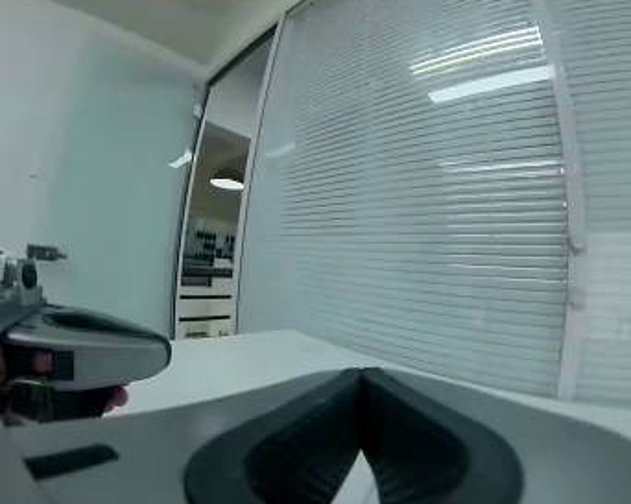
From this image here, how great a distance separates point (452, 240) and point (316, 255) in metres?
0.402

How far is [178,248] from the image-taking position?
172.1cm

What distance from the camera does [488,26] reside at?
47.6 cm

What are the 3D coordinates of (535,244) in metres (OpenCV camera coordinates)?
(0.402, -0.009, 0.414)

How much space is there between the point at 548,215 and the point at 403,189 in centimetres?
33.0

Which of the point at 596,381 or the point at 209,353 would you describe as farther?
the point at 209,353

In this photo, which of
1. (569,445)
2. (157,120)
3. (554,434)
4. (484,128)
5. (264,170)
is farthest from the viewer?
(157,120)

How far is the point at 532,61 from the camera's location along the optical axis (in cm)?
40.7

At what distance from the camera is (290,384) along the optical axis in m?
0.465

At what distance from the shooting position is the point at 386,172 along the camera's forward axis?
2.202 feet

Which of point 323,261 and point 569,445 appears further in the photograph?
point 323,261

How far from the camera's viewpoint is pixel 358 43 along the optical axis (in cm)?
78.7

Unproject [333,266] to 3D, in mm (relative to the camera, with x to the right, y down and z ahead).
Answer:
(48, 41, 770)

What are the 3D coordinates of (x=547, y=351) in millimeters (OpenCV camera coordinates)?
(408, 190, 384)

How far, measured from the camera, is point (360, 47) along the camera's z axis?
30.63 inches

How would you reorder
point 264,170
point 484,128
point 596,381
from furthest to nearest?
point 264,170, point 484,128, point 596,381

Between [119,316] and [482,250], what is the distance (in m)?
1.816

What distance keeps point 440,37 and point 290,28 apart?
86.2 cm

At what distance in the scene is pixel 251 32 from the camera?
1340 millimetres

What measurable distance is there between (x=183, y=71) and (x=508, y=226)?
2116mm

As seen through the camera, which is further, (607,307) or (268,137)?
(268,137)

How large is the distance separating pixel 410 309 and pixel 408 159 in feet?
1.178

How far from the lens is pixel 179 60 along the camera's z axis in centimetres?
160.6
